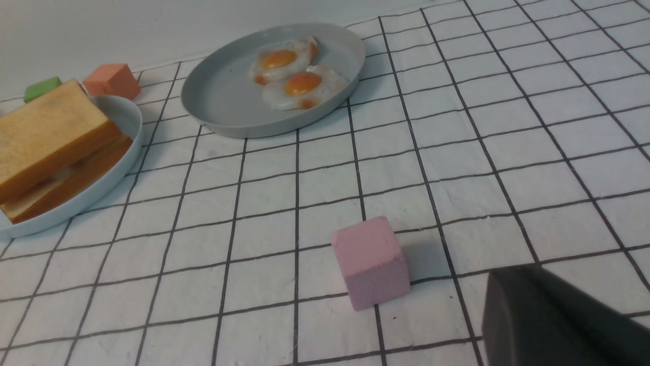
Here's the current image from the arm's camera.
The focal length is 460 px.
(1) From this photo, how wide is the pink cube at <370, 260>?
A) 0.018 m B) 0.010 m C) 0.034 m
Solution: C
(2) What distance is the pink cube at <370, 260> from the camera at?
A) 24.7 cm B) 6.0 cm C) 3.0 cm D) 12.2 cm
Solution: A
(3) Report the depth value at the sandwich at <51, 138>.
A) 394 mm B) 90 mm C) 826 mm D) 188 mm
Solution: A
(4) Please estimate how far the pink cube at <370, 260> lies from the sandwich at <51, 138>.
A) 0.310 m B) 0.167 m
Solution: A
